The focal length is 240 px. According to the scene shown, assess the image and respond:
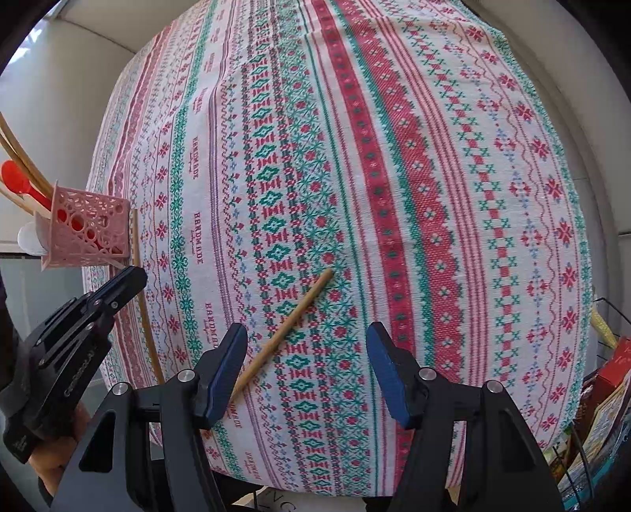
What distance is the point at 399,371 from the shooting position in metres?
0.079

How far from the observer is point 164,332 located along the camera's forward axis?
196 mm

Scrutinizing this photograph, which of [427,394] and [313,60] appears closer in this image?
[427,394]

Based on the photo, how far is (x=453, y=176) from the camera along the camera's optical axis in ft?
0.379

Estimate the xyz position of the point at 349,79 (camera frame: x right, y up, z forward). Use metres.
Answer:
(0.030, 0.133, 0.133)

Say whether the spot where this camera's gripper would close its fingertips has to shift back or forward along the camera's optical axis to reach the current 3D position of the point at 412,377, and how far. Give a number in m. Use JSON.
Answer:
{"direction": "back", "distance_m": 0.054}

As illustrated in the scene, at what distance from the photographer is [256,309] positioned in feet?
0.523

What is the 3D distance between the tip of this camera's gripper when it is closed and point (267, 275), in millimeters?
49

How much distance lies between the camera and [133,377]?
22.3 centimetres

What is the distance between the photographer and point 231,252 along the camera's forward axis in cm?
16.6

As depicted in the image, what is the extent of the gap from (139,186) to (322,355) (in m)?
0.250

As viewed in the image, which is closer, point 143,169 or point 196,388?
point 196,388

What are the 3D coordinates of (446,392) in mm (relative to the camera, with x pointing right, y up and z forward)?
(46, -43, 63)

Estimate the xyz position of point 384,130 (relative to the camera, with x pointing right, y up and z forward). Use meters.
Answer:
(0.047, 0.083, 0.127)

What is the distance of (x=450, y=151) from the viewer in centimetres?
11.4

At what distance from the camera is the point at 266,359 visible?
159 mm

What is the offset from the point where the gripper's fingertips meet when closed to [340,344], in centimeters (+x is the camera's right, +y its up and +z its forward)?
(1.8, -1.1, 1.2)

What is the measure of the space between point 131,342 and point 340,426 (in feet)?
0.800

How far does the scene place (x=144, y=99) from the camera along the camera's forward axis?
23.1 centimetres

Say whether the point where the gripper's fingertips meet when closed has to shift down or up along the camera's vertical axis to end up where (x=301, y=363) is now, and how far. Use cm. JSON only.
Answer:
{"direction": "down", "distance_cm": 2.8}

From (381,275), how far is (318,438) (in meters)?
0.129

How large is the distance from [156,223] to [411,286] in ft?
0.720

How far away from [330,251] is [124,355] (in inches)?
11.52

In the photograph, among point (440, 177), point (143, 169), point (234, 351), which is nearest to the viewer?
point (234, 351)

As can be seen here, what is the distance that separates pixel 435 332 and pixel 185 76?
1.190ft

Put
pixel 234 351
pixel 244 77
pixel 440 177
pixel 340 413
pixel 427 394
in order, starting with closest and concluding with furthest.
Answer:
pixel 427 394
pixel 234 351
pixel 440 177
pixel 340 413
pixel 244 77

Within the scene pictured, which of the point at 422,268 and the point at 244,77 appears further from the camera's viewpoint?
the point at 244,77
